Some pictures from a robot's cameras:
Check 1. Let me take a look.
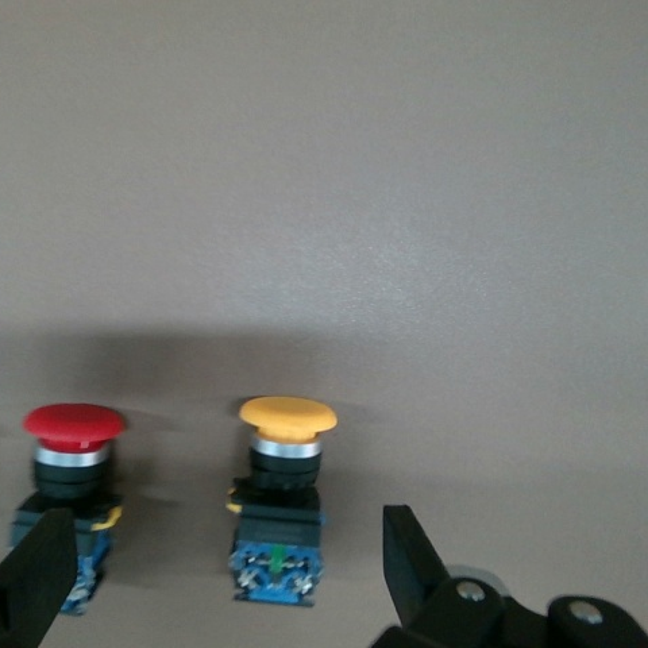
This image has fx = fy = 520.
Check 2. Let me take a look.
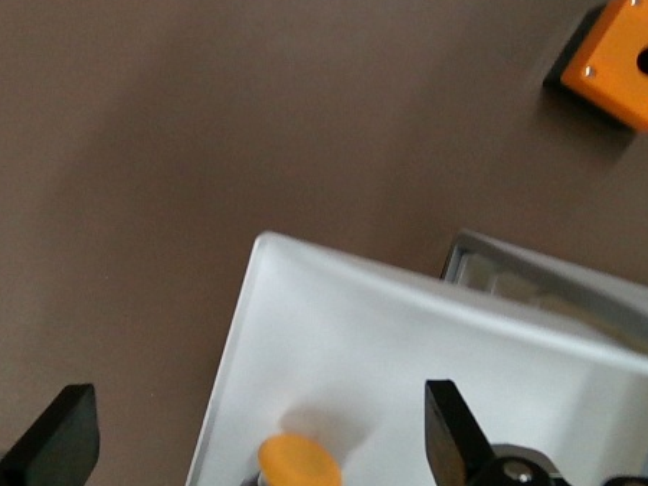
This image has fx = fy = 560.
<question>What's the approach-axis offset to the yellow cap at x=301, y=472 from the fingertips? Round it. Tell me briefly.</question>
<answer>Estimated 7 cm.</answer>
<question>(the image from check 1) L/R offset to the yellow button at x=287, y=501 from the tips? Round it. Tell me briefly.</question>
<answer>My estimate is 2 cm right.</answer>
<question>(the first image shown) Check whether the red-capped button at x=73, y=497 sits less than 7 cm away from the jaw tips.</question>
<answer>no</answer>
